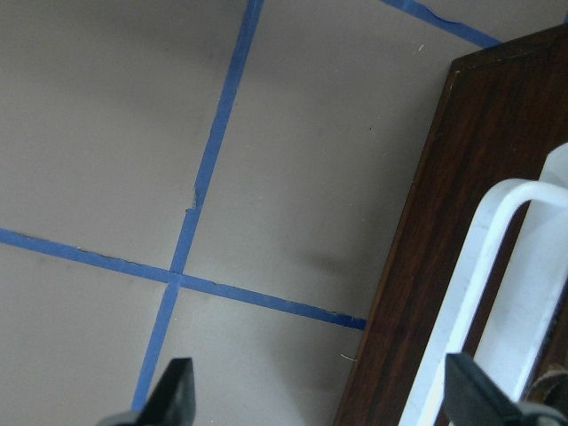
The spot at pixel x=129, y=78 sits 27.8 cm from the camera.
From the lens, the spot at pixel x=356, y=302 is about 33.9 cm away.
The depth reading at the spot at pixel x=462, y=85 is 29.0 cm.
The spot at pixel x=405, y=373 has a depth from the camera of 26.7 cm.
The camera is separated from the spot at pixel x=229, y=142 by 29.7 cm.
